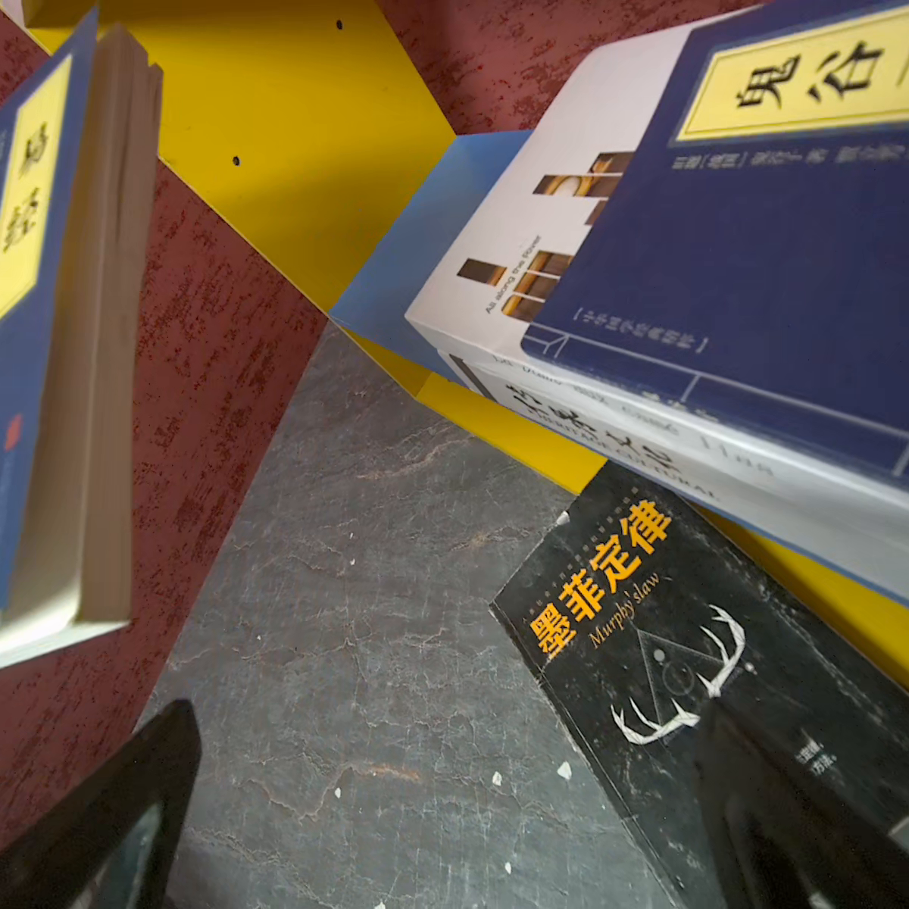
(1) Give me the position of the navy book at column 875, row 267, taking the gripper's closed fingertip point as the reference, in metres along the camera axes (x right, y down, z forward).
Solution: [0.109, -0.091, 0.032]
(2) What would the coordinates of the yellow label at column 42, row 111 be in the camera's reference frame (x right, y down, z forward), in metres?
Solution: [-0.128, -0.100, 0.165]
